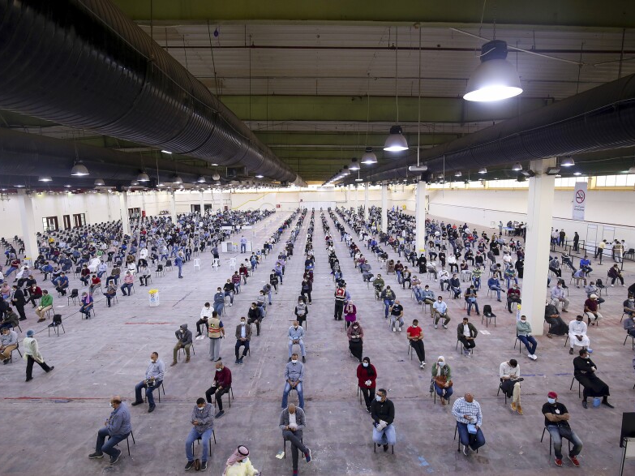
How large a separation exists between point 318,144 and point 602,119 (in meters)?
11.3

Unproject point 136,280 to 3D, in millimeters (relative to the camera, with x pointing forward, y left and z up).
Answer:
(19538, 9708, -2266)

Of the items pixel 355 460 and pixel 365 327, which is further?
pixel 365 327

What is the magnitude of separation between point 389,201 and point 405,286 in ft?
207

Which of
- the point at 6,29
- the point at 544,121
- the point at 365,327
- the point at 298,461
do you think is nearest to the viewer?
the point at 6,29

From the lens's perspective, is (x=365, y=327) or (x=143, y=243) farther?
(x=143, y=243)

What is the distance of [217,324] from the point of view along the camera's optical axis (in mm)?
9569

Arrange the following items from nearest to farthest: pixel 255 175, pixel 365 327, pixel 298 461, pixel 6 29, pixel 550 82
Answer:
pixel 6 29 → pixel 298 461 → pixel 550 82 → pixel 365 327 → pixel 255 175

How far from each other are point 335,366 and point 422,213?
16573 millimetres

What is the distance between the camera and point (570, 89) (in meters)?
9.84

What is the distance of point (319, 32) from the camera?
658 cm

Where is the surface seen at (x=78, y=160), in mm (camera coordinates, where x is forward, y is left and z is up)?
(11112, 7332, 2359)

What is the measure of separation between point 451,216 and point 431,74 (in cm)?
5026

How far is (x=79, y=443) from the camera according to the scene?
21.1ft

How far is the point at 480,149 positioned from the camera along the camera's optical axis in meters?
10.3

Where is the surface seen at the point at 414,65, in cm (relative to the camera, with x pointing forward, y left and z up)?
(824, -214, 383)

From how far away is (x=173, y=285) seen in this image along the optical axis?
18165 millimetres

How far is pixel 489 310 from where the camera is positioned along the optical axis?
11902 millimetres

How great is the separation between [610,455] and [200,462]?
660 cm

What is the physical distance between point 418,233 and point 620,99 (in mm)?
19032

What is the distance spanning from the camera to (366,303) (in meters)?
14.8

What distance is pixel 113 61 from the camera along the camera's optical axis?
3.28 meters

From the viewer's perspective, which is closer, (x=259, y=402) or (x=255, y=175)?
(x=259, y=402)
